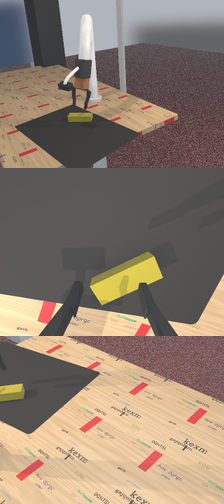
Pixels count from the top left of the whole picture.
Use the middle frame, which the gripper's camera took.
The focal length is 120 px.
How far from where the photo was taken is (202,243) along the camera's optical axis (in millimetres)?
209

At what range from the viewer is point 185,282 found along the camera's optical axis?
23.0cm

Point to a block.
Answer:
(125, 278)

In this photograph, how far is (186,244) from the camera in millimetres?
208

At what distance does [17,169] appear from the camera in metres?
0.164

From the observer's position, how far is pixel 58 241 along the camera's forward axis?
0.195 metres

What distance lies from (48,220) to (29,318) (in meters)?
0.198

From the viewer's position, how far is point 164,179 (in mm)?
177

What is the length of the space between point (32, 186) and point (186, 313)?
36.2cm

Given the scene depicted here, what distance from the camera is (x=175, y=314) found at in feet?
0.824

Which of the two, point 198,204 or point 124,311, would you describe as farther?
point 124,311

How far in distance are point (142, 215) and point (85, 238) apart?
0.324 ft

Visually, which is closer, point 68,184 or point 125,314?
point 68,184

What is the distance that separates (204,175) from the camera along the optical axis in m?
0.178

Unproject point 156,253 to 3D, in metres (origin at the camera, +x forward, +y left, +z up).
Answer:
(0.209, -0.078, -0.002)

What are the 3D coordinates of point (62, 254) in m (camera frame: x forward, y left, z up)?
(0.201, 0.084, -0.003)

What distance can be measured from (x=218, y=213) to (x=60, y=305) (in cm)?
32.3

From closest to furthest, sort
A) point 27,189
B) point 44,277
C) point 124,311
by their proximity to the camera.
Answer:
point 27,189, point 44,277, point 124,311
